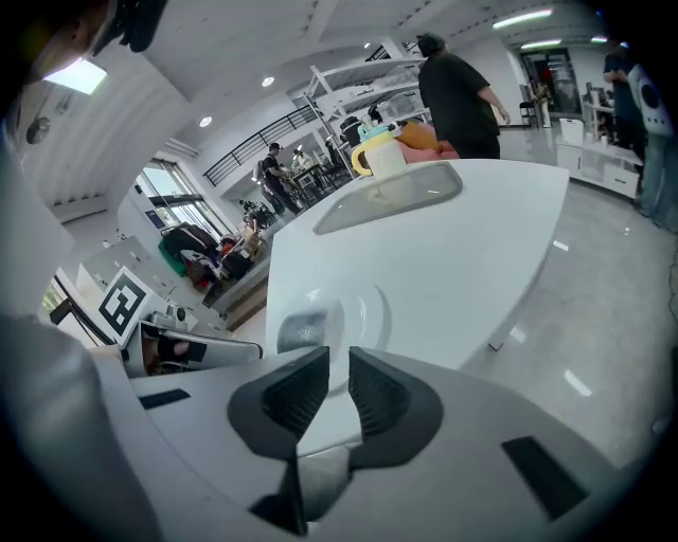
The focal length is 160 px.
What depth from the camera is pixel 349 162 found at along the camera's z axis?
209.4cm

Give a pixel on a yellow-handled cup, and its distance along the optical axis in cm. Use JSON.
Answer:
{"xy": [380, 155], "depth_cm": 42.7}

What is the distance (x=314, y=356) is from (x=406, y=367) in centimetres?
5.4

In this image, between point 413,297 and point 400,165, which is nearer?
point 413,297

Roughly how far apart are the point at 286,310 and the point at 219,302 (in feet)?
8.994

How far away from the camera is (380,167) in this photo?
17.83 inches

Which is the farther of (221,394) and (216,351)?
(216,351)

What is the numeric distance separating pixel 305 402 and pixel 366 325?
104 mm

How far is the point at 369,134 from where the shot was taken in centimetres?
40.7

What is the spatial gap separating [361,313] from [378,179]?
0.481 m

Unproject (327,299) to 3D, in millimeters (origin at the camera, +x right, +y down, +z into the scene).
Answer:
(-19, 41, 228)

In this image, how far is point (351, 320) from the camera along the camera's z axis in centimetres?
18.2

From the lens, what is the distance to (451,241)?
0.185 meters

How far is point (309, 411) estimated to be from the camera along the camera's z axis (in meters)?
0.077

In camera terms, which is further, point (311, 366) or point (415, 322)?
point (415, 322)

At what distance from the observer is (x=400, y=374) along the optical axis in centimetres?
6.7

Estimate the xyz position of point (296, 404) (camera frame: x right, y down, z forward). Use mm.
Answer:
(-23, 70, 67)

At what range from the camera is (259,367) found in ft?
0.231
